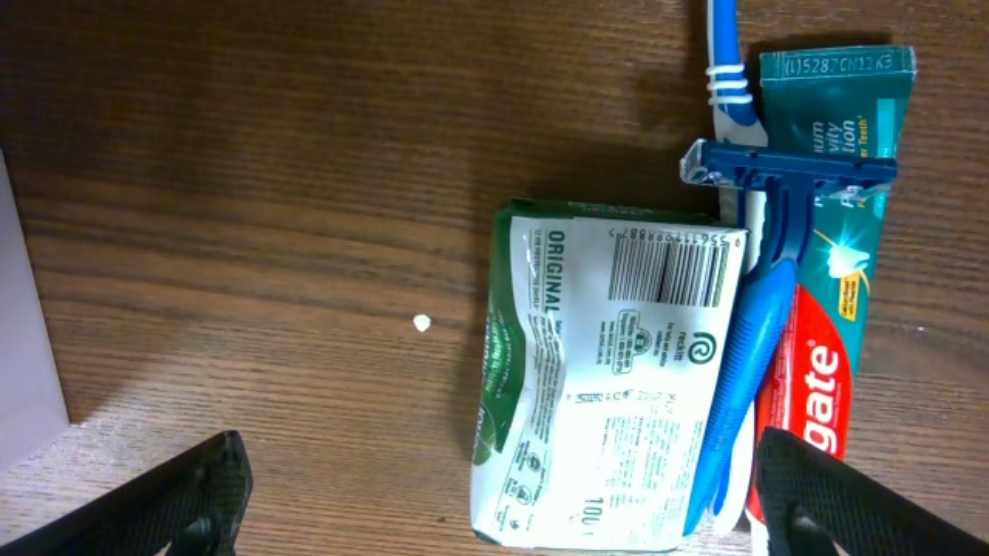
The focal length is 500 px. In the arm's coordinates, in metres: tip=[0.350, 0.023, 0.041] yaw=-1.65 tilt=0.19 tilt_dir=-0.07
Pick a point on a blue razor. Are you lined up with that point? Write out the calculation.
Blue razor: at (798, 176)
Spot straight below the gripper: (490, 379)
Gap right in the image ≈ 0.066 m
Gap up in the image ≈ 0.051 m
Image right, in the arm's axes = (cos(yaw), sin(yaw)) = (cos(-1.65), sin(-1.65)) = (-0.079, -0.997)
Image up, in the arm's axes = (-sin(yaw), cos(yaw)) = (0.997, -0.079)
Move = gap right × image right + gap up × image up = 0.066 × (-0.079, -0.997) + 0.051 × (0.997, -0.079) = (0.046, -0.070) m
Target = tip + move = (0.350, 0.023) + (0.046, -0.070) = (0.396, -0.047) m
Distance to move = √(0.046² + (-0.070)²) = 0.084 m
Lined up (within 0.02 m)? 0.084 ≥ 0.02, so no
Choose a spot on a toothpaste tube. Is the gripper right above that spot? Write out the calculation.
Toothpaste tube: at (836, 90)
Spot straight below the gripper: (490, 379)
Gap right in the image ≈ 0.082 m
Gap up in the image ≈ 0.072 m
Image right, in the arm's axes = (cos(yaw), sin(yaw)) = (cos(-1.65), sin(-1.65)) = (-0.079, -0.997)
Image up, in the arm's axes = (-sin(yaw), cos(yaw)) = (0.997, -0.079)
Move = gap right × image right + gap up × image up = 0.082 × (-0.079, -0.997) + 0.072 × (0.997, -0.079) = (0.065, -0.087) m
Target = tip + move = (0.350, 0.023) + (0.065, -0.087) = (0.415, -0.064) m
Distance to move = √(0.065² + (-0.087)²) = 0.109 m
Lined up (within 0.02 m)? 0.109 ≥ 0.02, so no
